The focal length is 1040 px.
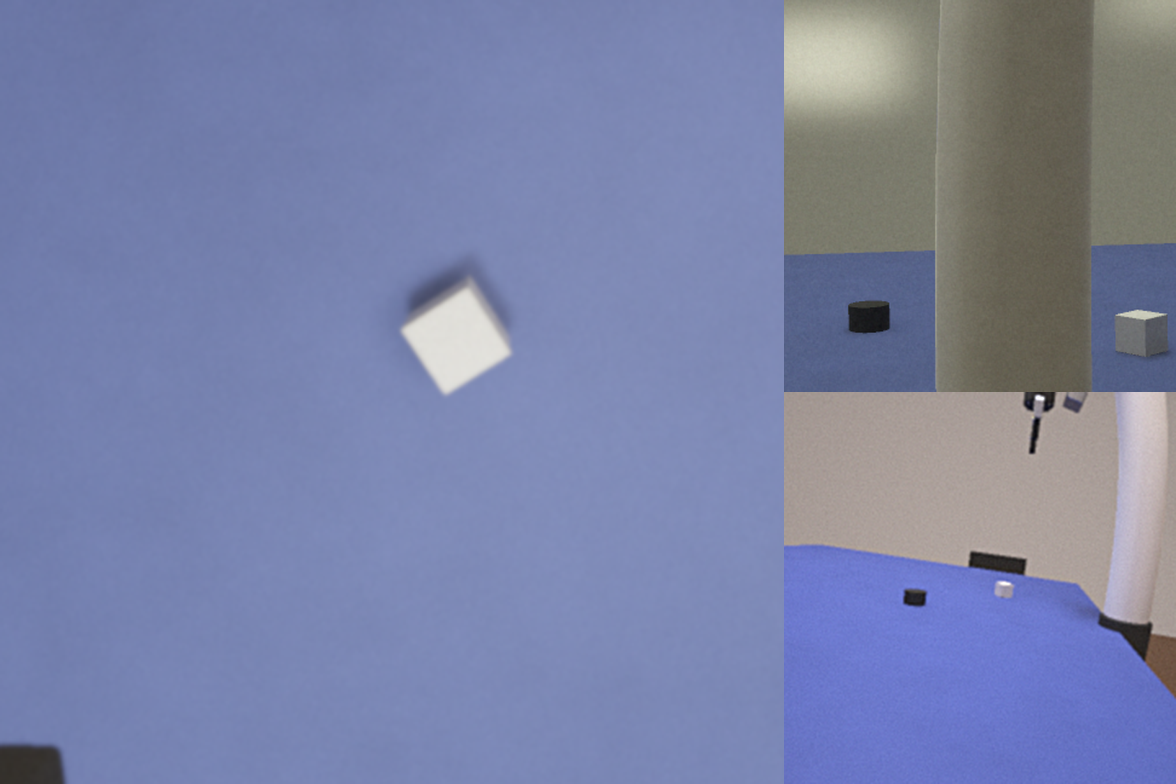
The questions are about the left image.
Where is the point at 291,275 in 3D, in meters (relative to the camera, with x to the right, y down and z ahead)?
(-0.038, -0.046, 0.417)

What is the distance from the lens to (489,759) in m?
0.465

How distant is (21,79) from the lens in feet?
1.339

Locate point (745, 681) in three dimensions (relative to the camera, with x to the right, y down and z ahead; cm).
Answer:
(15.7, 12.9, 44.4)

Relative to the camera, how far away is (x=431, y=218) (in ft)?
1.331

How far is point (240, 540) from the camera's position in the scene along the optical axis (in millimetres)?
449

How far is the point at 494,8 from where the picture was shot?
1.258 ft

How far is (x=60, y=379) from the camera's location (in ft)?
1.435

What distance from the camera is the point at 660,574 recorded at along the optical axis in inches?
17.11

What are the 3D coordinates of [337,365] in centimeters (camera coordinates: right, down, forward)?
(-2.1, -1.1, 42.5)

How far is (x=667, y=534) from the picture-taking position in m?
0.429

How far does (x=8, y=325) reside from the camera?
0.434 metres
